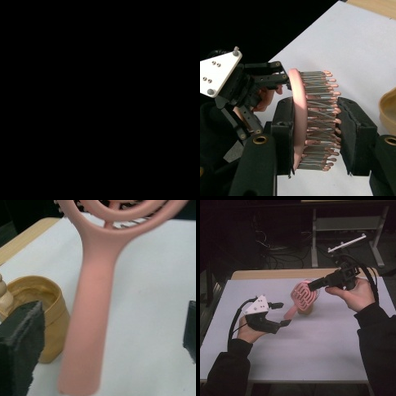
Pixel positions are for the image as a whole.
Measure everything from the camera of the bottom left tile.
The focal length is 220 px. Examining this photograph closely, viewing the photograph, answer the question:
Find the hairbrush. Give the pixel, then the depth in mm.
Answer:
(87, 322), 137 mm

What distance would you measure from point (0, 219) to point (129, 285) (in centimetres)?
202.2

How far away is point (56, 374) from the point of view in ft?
0.818

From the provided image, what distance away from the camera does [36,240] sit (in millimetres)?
509

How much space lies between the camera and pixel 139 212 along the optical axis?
4.82 inches

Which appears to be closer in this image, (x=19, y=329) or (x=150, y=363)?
(x=19, y=329)

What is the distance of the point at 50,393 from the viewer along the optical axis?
0.233 metres

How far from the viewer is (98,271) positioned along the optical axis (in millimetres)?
135

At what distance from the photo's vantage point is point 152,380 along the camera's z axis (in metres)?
0.233

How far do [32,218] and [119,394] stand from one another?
148.3cm

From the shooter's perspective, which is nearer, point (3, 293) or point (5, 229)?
point (3, 293)

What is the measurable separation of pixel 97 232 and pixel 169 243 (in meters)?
0.344

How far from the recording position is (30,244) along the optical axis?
0.498 m

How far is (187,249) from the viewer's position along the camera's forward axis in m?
0.412

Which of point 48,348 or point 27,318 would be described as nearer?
point 27,318

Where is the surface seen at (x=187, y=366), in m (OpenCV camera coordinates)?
(0.098, 0.076, 0.240)

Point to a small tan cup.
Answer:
(44, 313)

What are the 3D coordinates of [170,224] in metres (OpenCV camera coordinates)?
(0.159, -0.161, 0.490)

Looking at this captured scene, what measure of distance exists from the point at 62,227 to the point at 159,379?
0.431 metres
